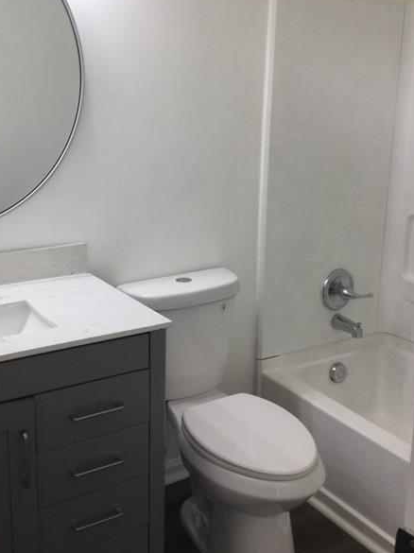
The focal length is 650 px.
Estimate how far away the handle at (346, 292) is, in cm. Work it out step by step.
Edges: (328, 310), (371, 293)
Physical span: about 18.8 cm
Span in pixels = sqrt((371 - 328)^2 + (310 - 293)^2) = 46 px
Distance = focal length * physical span / span in pixels = 650 * 18.8 / 46 = 265.7 cm
